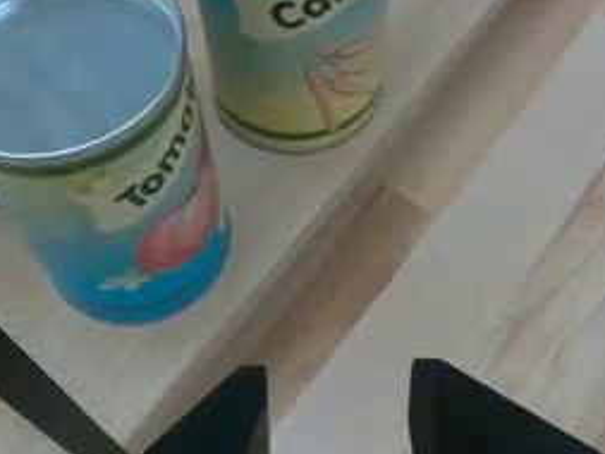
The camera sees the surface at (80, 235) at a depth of 21.3 cm.
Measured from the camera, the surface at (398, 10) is 33.3 cm away.
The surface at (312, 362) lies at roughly 30.4 cm from the camera.
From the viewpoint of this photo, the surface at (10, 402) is 17.2 cm away.
